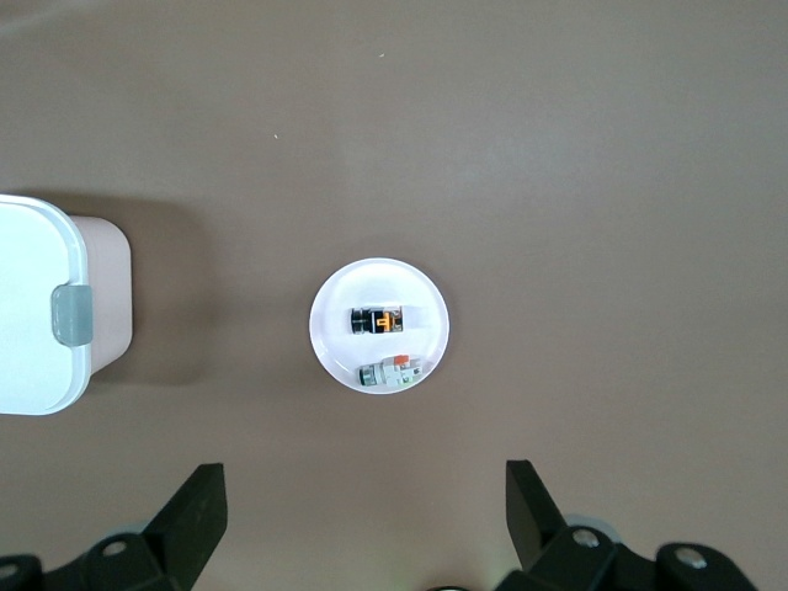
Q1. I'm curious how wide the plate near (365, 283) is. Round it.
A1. 19 centimeters

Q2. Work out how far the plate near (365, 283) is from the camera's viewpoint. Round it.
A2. 64 centimeters

